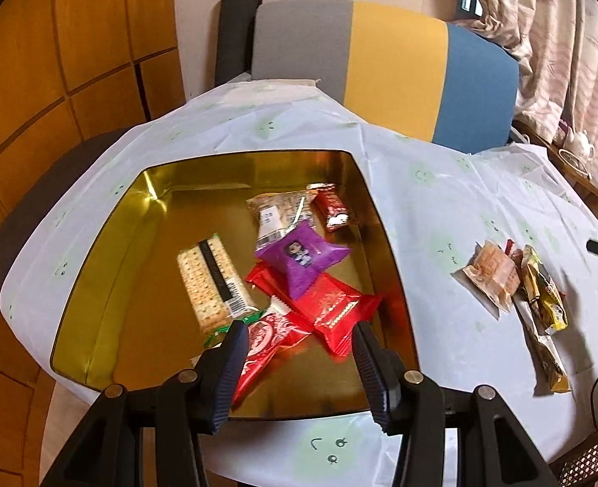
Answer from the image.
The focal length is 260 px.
camera depth of the spot at pixel 501,351 (centimeters): 18
the spot at pixel 490,82 / the spot at pixel 388,92 distance (centimeters): 46
direct distance the spot at pixel 193,103–the spot at pixel 477,369 (centimeters): 84
camera range to the spot at pixel 182,244 (centimeters): 27
range to the spot at pixel 477,369 (centimeters): 18
true distance the spot at pixel 304,107 to the spot at pixel 182,244 (centimeters): 40
farther from lens, the spot at pixel 193,103 or the spot at pixel 388,92: spot at pixel 388,92
further back: the spot at pixel 304,107 or the spot at pixel 490,82: spot at pixel 490,82
